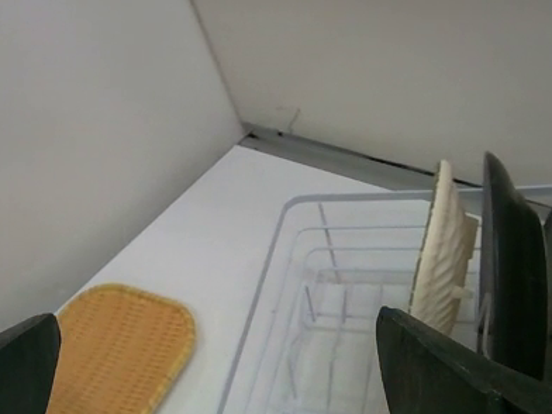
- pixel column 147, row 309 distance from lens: 24.9 in
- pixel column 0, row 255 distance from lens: 26.2 in
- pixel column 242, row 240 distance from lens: 27.7 in
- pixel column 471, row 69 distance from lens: 22.7 in
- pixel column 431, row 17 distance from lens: 22.3 in
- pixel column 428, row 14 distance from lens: 22.4 in
